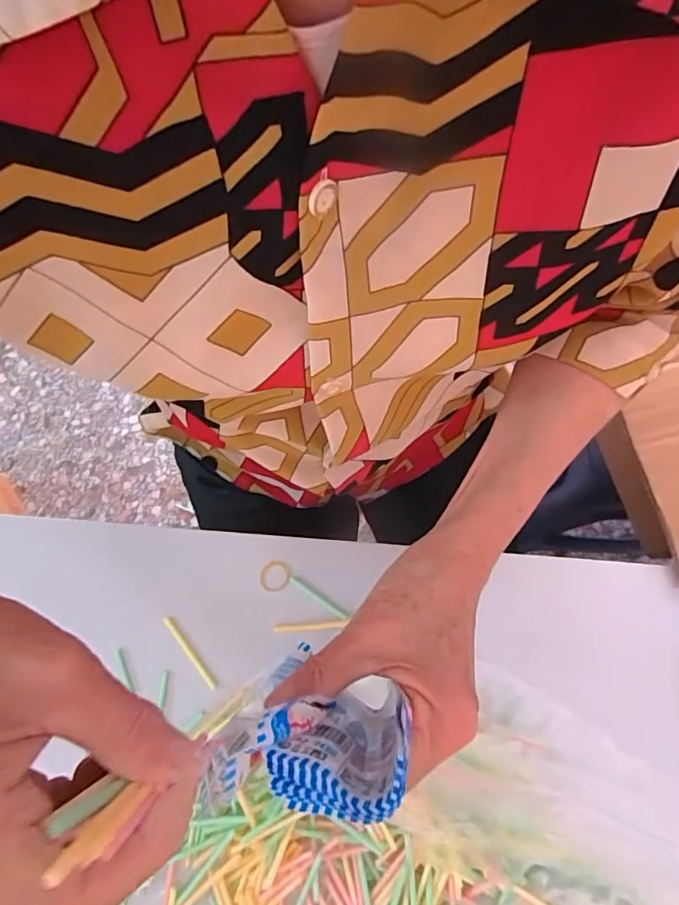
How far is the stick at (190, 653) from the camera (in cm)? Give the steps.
Opposite edges: (166, 617), (216, 689)
Actual span ≈ 6.3 cm
Apparent span = √((216 − 166)² + (689 − 617)²) = 88 px
Focal length ≈ 500 px
Distance from the camera = focal length × actual span ÷ apparent span = 500 × 6.3 ÷ 88 = 35.8 cm
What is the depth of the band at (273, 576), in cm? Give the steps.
Opposite edges: (259, 576), (291, 576)
Actual span ≈ 2.3 cm
Apparent span = 291 − 259 = 32 px
Distance from the camera = focal length × actual span ÷ apparent span = 500 × 2.3 ÷ 32 = 35.9 cm
